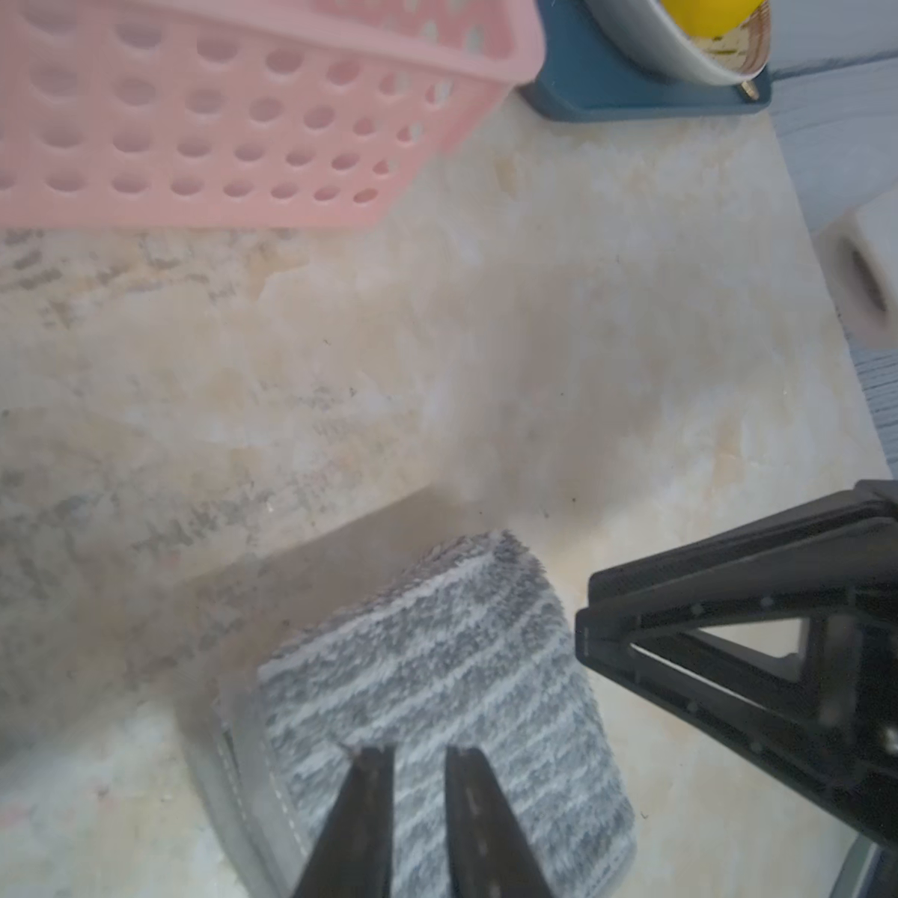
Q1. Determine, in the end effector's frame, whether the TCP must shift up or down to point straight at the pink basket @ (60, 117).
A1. Up

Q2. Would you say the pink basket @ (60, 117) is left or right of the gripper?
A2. Left

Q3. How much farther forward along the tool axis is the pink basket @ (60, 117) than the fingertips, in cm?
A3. 5.9 cm

